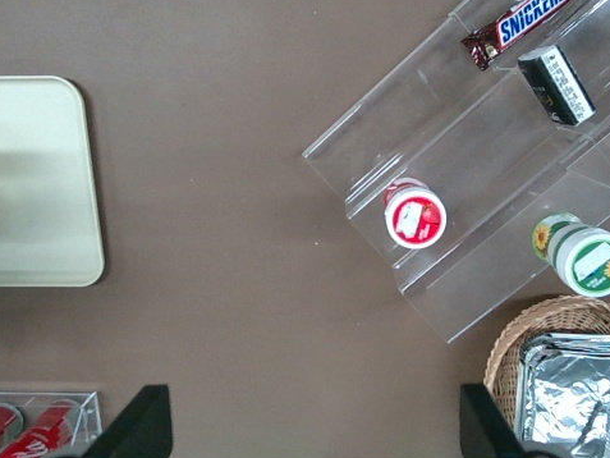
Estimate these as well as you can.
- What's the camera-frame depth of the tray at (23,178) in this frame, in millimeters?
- 651 millimeters
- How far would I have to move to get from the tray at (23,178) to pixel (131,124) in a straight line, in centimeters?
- 15.2 centimeters
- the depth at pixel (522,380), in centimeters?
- 58.7 centimeters
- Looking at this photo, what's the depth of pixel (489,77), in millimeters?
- 552 millimeters
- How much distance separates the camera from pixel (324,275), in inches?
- 25.3 inches
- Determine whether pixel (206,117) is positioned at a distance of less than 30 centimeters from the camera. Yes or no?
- no
